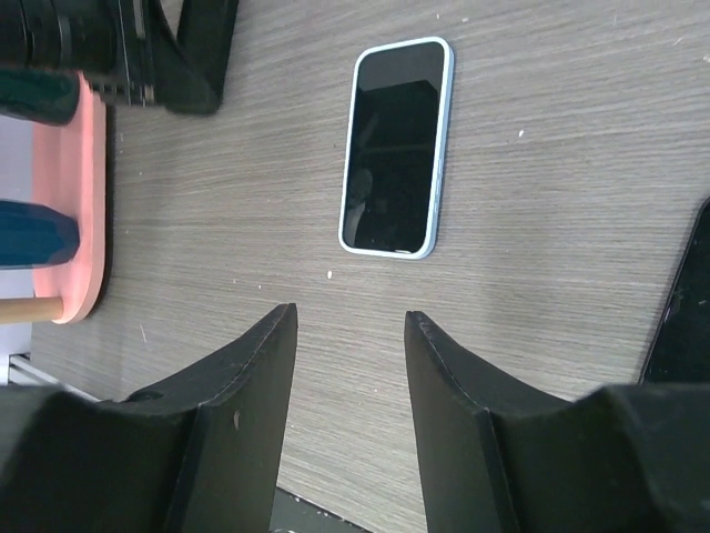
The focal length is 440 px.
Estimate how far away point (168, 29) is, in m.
0.356
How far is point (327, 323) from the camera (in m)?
0.350
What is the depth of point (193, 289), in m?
0.448
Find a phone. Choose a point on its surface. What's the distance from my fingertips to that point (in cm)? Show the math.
Where the fingertips would meet: at (348, 318), depth ≈ 14.9 cm
Phone: at (401, 102), depth ≈ 30.4 cm
Forward = object depth − fingertip depth = 30.4 − 14.9 = 15.5 cm
Right of the fingertips ≈ 3.4 cm
Down from the fingertips ≈ -13.2 cm
Total distance = √(forward² + right² + down²) = √(15.5² + 3.4² + (-13.2)²) = 20.6 cm
